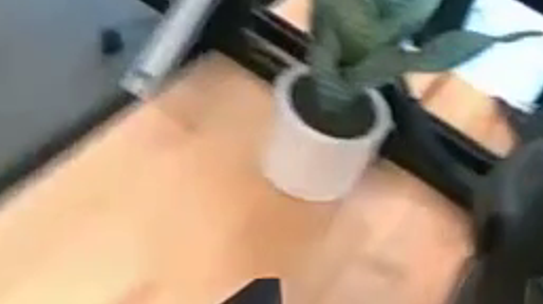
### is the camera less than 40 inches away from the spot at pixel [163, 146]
Yes.

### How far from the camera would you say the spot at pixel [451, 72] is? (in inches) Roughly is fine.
30 inches.

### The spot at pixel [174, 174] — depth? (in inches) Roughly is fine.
22 inches.

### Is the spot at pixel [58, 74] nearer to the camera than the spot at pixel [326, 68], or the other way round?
The spot at pixel [326, 68].

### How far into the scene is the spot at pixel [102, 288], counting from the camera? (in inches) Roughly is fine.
19 inches.

